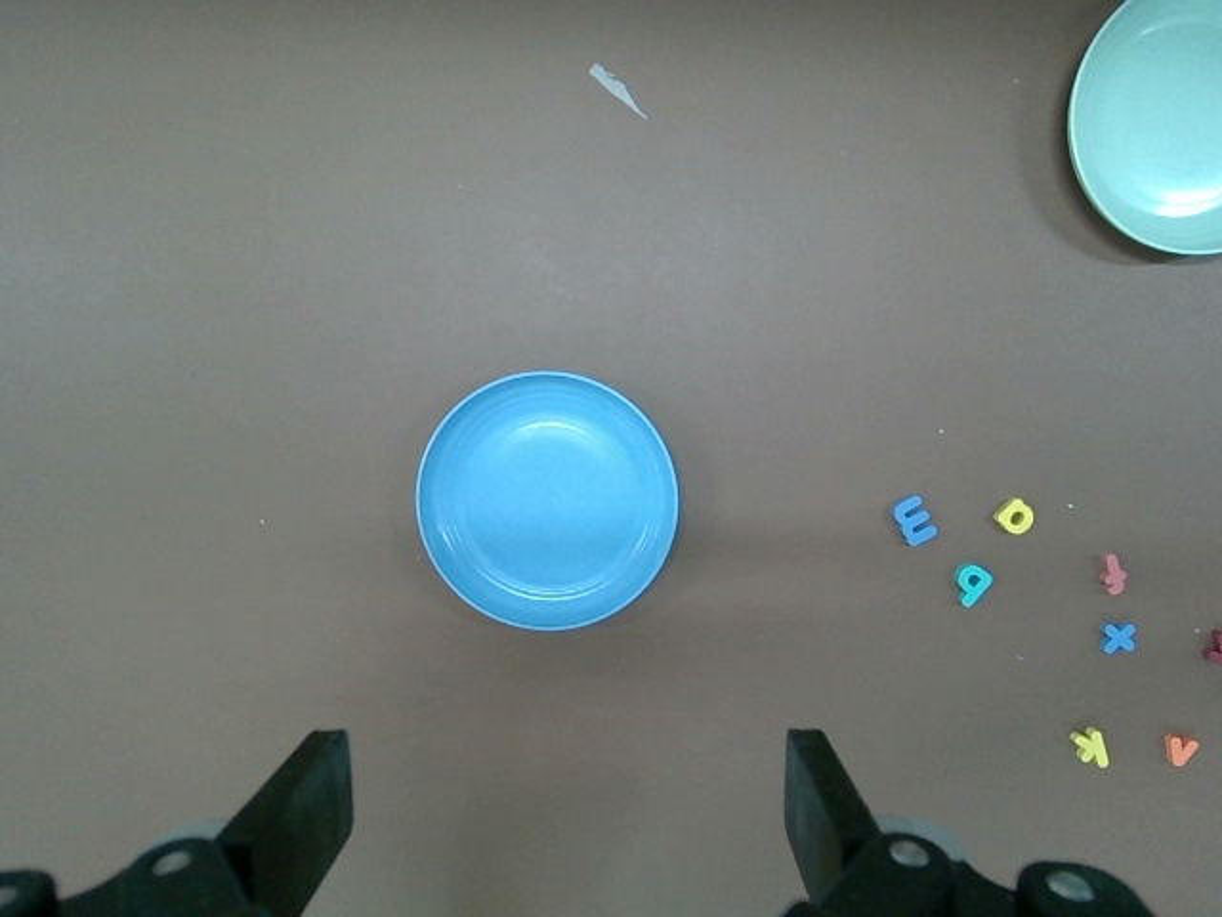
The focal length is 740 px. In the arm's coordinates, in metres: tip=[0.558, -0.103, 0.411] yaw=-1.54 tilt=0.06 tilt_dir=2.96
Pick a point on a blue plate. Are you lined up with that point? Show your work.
Blue plate: at (545, 486)
Spot straight below the gripper: (611, 467)
Offset right in the image ≈ -0.051 m
Offset up in the image ≈ -0.013 m
Image right, in the arm's axes = (cos(yaw), sin(yaw)) = (cos(-1.54), sin(-1.54)) = (0.031, -1.000)
Image up, in the arm's axes = (-sin(yaw), cos(yaw)) = (1.000, 0.031)
Move = offset right × image right + offset up × image up = -0.051 × (0.031, -1.000) + (-0.013) × (1.000, 0.031) = (-0.015, 0.051) m
Target = tip + move = (0.558, -0.103) + (-0.015, 0.051) = (0.543, -0.052) m
Length of the move = √((-0.015)² + 0.051²) = 0.053 m
Lined up (within 0.02 m)? 0.053 ≥ 0.02, so no
